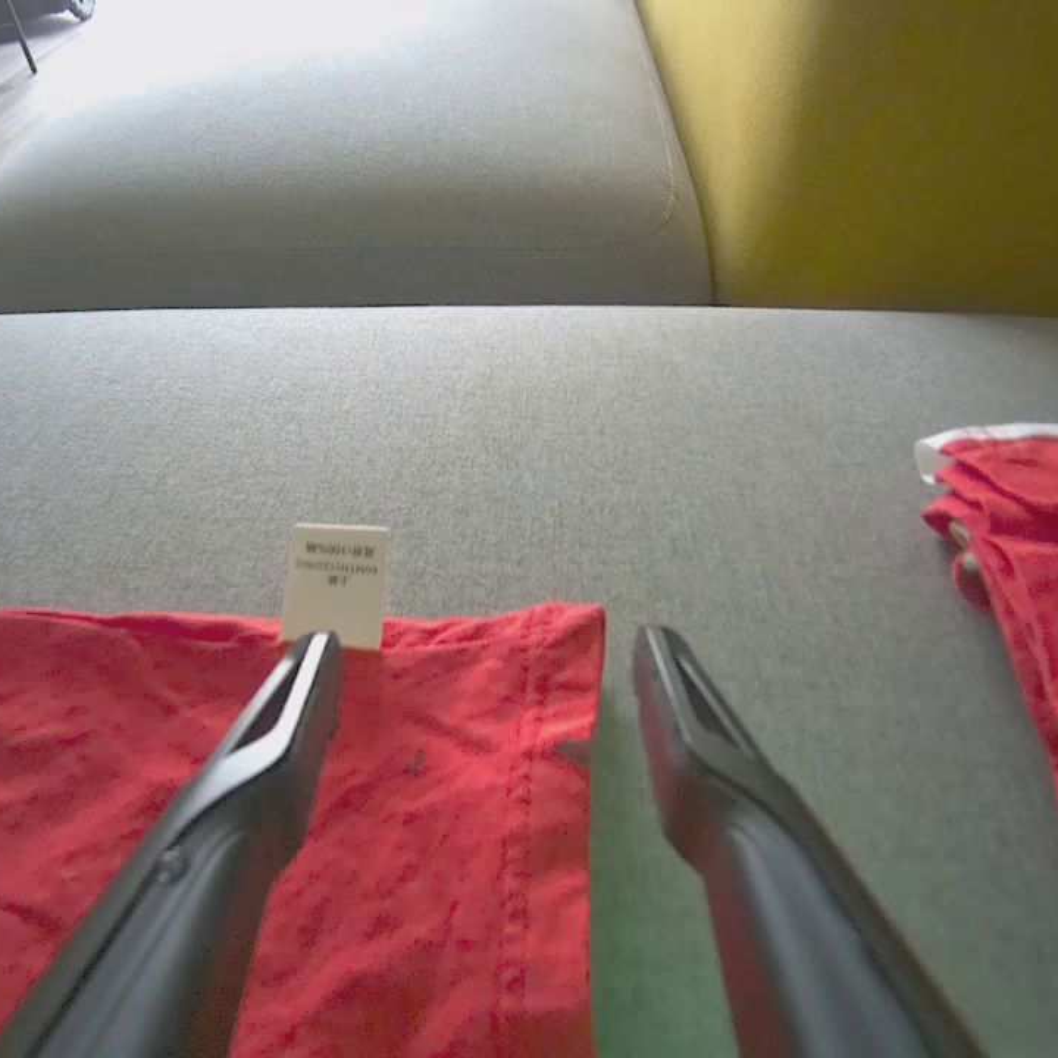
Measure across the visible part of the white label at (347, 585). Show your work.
Actual size ≈ 2.6 cm
Endpoints: (286, 580), (385, 589)
Apparent size = √((385 - 286)² + (589 - 580)²) = 99 px
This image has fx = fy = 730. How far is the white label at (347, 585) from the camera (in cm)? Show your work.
Distance from the camera = focal length · actual size / apparent size = 730 · 2.6 / 99 = 19.2 cm
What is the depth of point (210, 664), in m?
0.19
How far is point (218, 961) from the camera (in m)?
0.07
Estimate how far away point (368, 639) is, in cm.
19.0
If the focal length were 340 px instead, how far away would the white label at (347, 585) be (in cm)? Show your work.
Distance from the camera = focal length · actual size / apparent size = 340 · 2.6 / 99 = 8.9 cm
